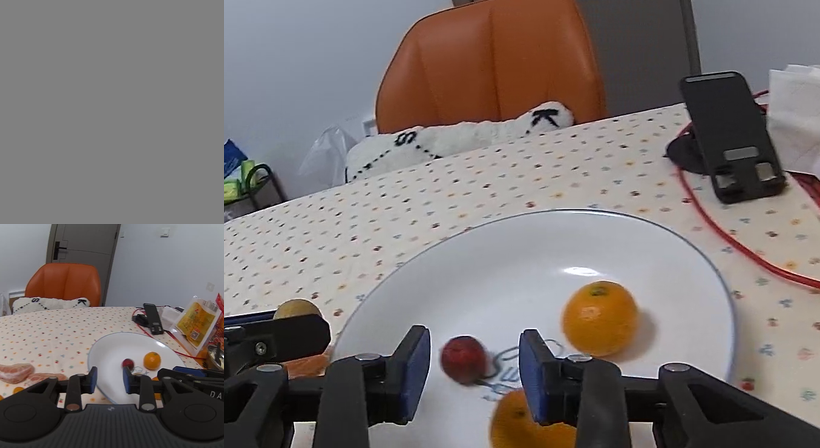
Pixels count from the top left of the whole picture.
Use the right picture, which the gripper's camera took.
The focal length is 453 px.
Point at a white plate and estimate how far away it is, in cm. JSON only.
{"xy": [689, 265], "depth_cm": 21.4}
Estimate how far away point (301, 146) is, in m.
1.852
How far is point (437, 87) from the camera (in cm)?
85.8
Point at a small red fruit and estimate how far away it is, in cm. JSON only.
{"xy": [462, 359], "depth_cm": 22.7}
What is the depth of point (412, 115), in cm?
86.7
